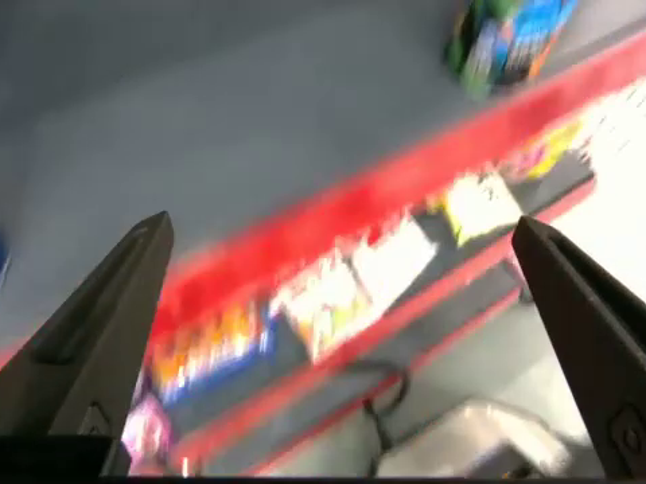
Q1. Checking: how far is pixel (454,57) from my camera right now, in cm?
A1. 30.2

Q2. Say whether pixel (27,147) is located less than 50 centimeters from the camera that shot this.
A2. Yep

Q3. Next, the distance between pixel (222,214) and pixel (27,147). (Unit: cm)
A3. 13.1

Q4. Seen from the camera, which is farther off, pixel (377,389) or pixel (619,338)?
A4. pixel (377,389)

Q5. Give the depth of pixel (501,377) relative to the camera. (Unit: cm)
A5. 110.8

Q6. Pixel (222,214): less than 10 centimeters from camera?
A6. Nope

